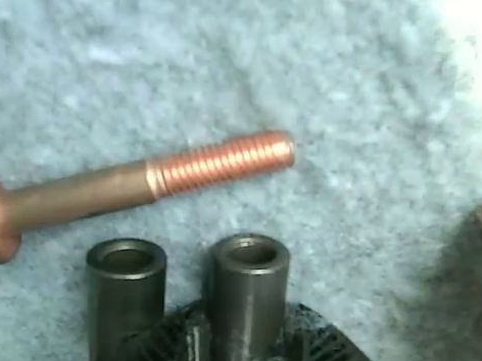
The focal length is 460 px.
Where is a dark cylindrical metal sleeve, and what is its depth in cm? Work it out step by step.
Pixel: (127, 268)
Endpoints: (88, 306), (163, 303)
Size in the image = √((163 − 88)² + (306 − 303)²) = 75 px
Physical size ≈ 1.7 cm
Depth = focal length × physical size ÷ size in the image = 460 × 1.7 ÷ 75 = 10.4 cm
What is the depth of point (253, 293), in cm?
9.7
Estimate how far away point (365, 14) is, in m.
0.088
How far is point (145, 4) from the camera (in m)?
0.088
